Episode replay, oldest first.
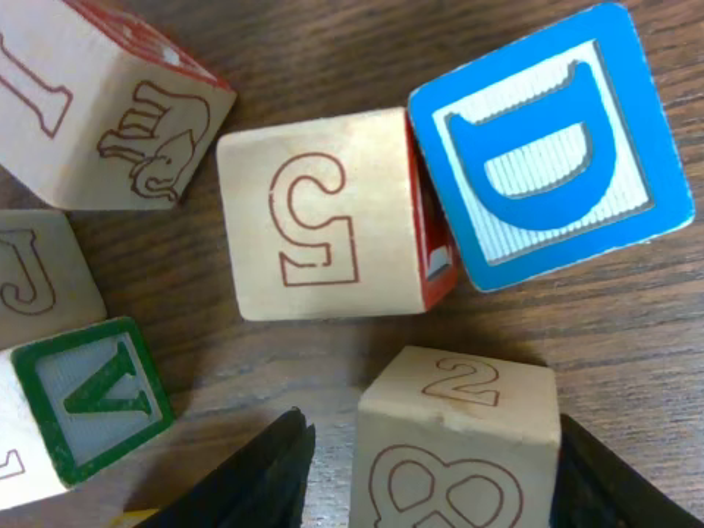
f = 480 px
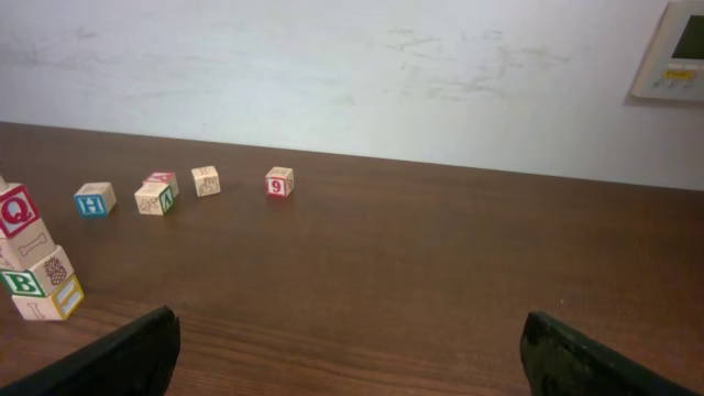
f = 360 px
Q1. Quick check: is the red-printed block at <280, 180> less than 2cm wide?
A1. no

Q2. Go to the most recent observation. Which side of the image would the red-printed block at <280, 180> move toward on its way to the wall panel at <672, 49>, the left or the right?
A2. right

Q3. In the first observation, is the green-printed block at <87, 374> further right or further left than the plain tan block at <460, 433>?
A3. left

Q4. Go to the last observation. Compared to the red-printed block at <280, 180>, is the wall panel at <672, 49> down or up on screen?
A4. up

